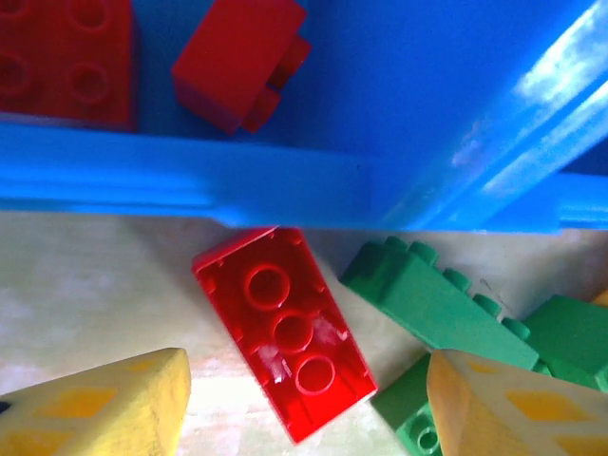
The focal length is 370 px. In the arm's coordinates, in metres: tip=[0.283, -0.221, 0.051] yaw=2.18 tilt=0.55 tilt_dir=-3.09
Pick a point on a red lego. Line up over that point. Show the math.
Red lego: pixel (262, 282)
Where the gripper would land: (290, 324)
Offset right in the image ≈ -0.008 m
Offset up in the image ≈ 0.013 m
Image right, in the arm's axes = (cos(yaw), sin(yaw)) = (cos(2.18), sin(2.18)) = (-0.572, 0.820)
Image up, in the arm's axes = (-sin(yaw), cos(yaw)) = (-0.820, -0.572)
Move = offset right · image right + offset up · image up = -0.008 · (-0.572, 0.820) + 0.013 · (-0.820, -0.572) = (-0.006, -0.014) m
Target = tip + move = (0.283, -0.221) + (-0.006, -0.014) = (0.277, -0.235) m
Distance to move = √((-0.006)² + (-0.014)²) = 0.015 m
Lined up to begin with (within 0.02 m)? 0.015 < 0.02, so yes
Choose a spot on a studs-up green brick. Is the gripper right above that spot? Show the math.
Studs-up green brick: pixel (395, 275)
Where the gripper would land: (290, 324)
Offset right in the image ≈ 0.029 m
Offset up in the image ≈ 0.015 m
Image right, in the arm's axes = (cos(yaw), sin(yaw)) = (cos(2.18), sin(2.18)) = (-0.572, 0.820)
Image up, in the arm's axes = (-sin(yaw), cos(yaw)) = (-0.820, -0.572)
Move = offset right · image right + offset up · image up = 0.029 · (-0.572, 0.820) + 0.015 · (-0.820, -0.572) = (-0.029, 0.015) m
Target = tip + move = (0.283, -0.221) + (-0.029, 0.015) = (0.254, -0.206) m
Distance to move = √((-0.029)² + 0.015²) = 0.033 m
Lined up (within 0.02 m)? 0.033 ≥ 0.02, so no
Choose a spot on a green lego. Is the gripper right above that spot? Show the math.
Green lego: pixel (402, 404)
Where the gripper would land: (290, 324)
Offset right in the image ≈ 0.045 m
Offset up in the image ≈ -0.036 m
Image right, in the arm's axes = (cos(yaw), sin(yaw)) = (cos(2.18), sin(2.18)) = (-0.572, 0.820)
Image up, in the arm's axes = (-sin(yaw), cos(yaw)) = (-0.820, -0.572)
Move = offset right · image right + offset up · image up = 0.045 · (-0.572, 0.820) + (-0.036) · (-0.820, -0.572) = (0.004, 0.057) m
Target = tip + move = (0.283, -0.221) + (0.004, 0.057) = (0.287, -0.164) m
Distance to move = √(0.004² + 0.057²) = 0.057 m
Lined up (within 0.02 m)? 0.057 ≥ 0.02, so no
